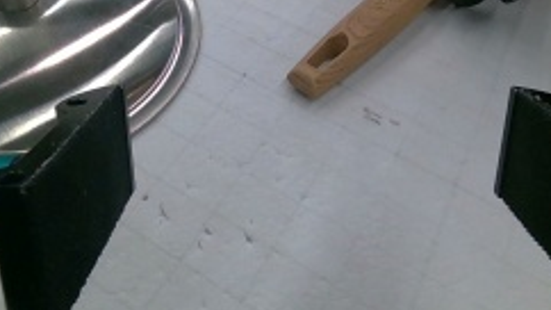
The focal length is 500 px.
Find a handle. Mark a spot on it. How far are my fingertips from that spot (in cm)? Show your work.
Where the fingertips would meet: at (308, 121), depth ≈ 11.4 cm
Handle: at (365, 30), depth ≈ 21.4 cm
Forward = object depth - fingertip depth = 21.4 - 11.4 = 10.0 cm
Right of the fingertips ≈ 3.3 cm
Down from the fingertips ≈ -3.3 cm
Distance = √(forward² + right² + down²) = √(10.0² + 3.3² + (-3.3)²) = 11.0 cm
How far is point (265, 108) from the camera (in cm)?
20.4
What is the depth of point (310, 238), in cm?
17.1
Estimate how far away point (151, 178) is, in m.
0.179
